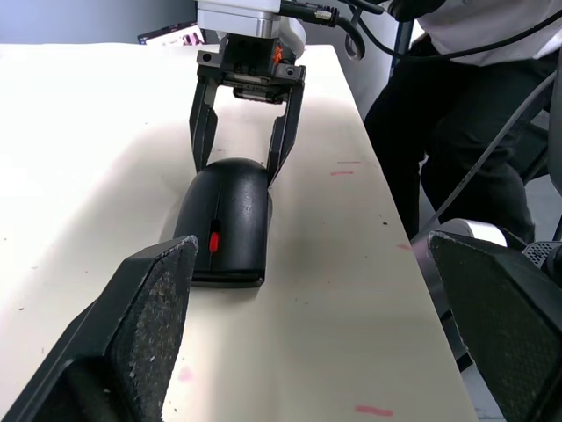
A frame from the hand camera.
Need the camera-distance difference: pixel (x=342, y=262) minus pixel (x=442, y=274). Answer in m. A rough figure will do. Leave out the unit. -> 0.12
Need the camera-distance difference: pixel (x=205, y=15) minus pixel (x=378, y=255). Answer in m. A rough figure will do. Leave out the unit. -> -0.05
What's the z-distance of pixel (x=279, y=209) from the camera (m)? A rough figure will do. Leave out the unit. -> 0.26
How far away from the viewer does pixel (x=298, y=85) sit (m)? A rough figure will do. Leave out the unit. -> 0.24
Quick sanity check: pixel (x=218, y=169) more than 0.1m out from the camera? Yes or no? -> yes
